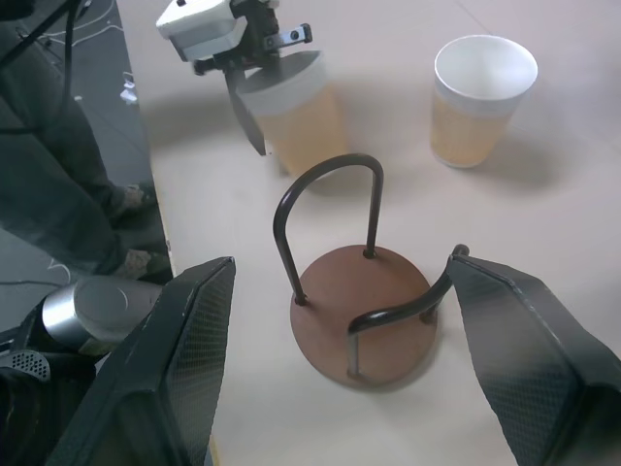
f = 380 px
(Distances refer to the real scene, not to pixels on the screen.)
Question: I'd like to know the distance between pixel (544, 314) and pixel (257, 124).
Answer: 274 mm

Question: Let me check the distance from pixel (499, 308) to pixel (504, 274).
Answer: 8 mm

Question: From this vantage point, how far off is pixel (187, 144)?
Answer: 380 mm

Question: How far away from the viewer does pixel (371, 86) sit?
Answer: 391 mm

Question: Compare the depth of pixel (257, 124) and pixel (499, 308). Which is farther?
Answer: Pixel (257, 124)

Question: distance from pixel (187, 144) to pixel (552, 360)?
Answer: 371 mm

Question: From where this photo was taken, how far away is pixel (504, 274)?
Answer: 81 mm

